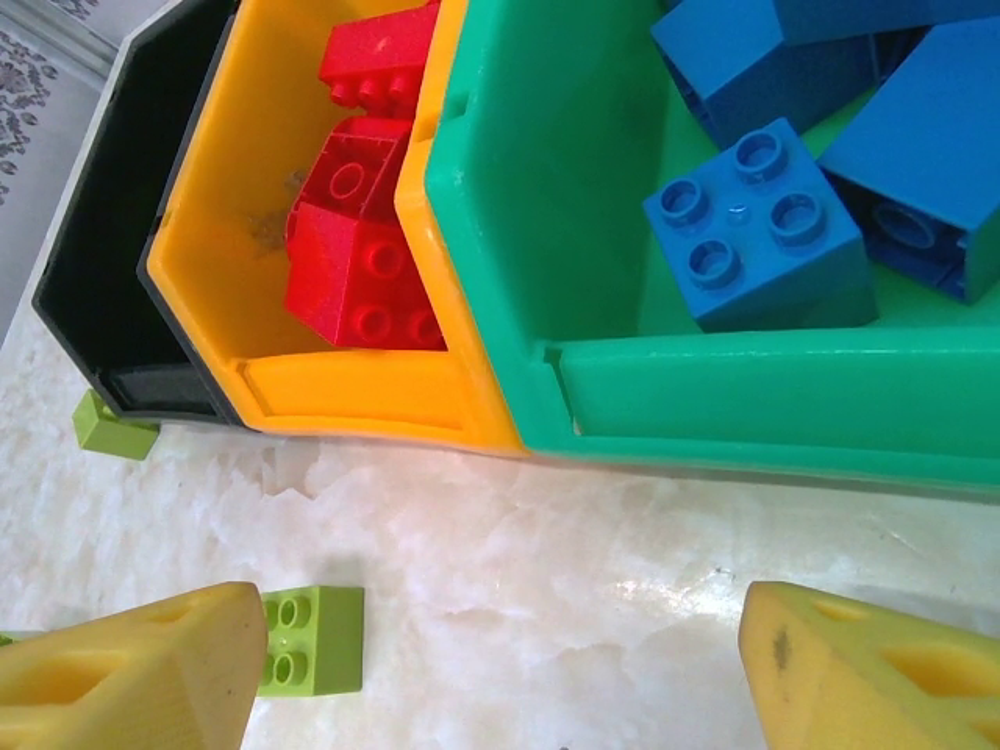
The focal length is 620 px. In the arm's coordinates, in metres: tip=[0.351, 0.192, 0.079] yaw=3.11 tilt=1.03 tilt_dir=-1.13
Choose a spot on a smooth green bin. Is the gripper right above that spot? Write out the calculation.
Smooth green bin: pixel (567, 124)
Spot straight below the gripper: (677, 627)
Error right in the picture: about 0.011 m (as if seen from straight overhead; perspective puts the point's pixel left of the landing spot)
Error up in the picture: about 0.103 m
Picture right, in the arm's axes = (cos(yaw), sin(yaw)) = (cos(3.11), sin(3.11)) = (-1.000, 0.032)
Picture up, in the arm's axes = (-sin(yaw), cos(yaw)) = (-0.032, -1.000)
Move = error right * picture right + error up * picture up = 0.011 * (-1.000, 0.032) + 0.103 * (-0.032, -1.000) = (-0.014, -0.103) m
Goal = tip + move = (0.351, 0.192) + (-0.014, -0.103) = (0.337, 0.089) m
Distance to move = sqrt((-0.014)^2 + (-0.103)^2) = 0.104 m
Lined up (within 0.02 m)? 0.104 >= 0.02, so no
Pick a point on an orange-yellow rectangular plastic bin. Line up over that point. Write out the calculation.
Orange-yellow rectangular plastic bin: pixel (216, 264)
Spot straight below the gripper: (677, 627)
Error right in the picture: about -0.115 m
Error up in the picture: about 0.111 m
Picture right, in the arm's axes = (cos(yaw), sin(yaw)) = (cos(3.11), sin(3.11)) = (-1.000, 0.032)
Picture up, in the arm's axes = (-sin(yaw), cos(yaw)) = (-0.032, -1.000)
Move = error right * picture right + error up * picture up = -0.115 * (-1.000, 0.032) + 0.111 * (-0.032, -1.000) = (0.111, -0.115) m
Goal = tip + move = (0.351, 0.192) + (0.111, -0.115) = (0.462, 0.077) m
Distance to move = sqrt(0.111^2 + (-0.115)^2) = 0.160 m
Lined up to begin with (within 0.02 m)? 0.160 >= 0.02, so no
